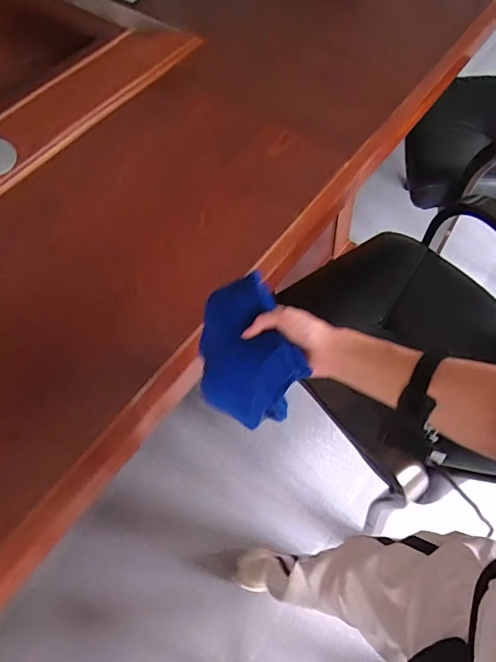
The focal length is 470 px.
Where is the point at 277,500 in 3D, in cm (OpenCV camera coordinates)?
(8.6, 49.7, 133.3)

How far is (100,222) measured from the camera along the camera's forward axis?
0.984 meters

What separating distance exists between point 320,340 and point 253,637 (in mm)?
1003

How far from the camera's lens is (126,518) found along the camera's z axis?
51.75 inches

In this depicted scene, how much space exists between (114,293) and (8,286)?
20.9 cm

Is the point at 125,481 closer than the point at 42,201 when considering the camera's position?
No

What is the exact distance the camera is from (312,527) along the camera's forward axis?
51.06 inches

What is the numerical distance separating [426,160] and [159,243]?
1.018 m

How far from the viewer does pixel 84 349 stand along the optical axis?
1.071 meters

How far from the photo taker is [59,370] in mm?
1075

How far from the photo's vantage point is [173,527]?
52.17 inches

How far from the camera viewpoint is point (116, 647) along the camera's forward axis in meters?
1.177

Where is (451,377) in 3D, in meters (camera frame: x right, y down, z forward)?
(0.194, 0.045, 0.433)

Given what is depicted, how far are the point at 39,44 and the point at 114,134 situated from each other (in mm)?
577

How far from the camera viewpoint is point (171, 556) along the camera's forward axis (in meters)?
1.287

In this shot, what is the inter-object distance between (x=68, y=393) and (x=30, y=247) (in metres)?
0.311

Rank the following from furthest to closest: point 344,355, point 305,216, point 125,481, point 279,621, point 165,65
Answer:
1. point 125,481
2. point 279,621
3. point 165,65
4. point 305,216
5. point 344,355

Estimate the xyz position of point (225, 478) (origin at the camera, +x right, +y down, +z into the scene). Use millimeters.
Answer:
(-65, 438, 1376)

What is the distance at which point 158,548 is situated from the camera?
4.244 feet

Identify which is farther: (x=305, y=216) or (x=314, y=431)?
(x=314, y=431)

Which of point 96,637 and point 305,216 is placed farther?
point 96,637

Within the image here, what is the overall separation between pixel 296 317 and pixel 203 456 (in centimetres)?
97.3

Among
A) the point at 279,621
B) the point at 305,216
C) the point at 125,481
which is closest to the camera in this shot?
the point at 305,216
